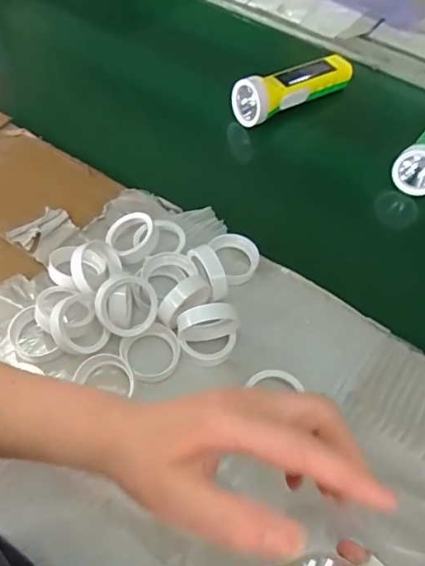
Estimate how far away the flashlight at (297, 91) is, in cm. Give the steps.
Edges: (232, 113), (350, 62)
Physical size ≈ 16.6 cm
Apparent size = √((350 − 232)² + (113 − 62)²) = 129 px
Focal length ≈ 470 px
Depth = focal length × physical size / apparent size = 470 × 16.6 / 129 = 60.5 cm
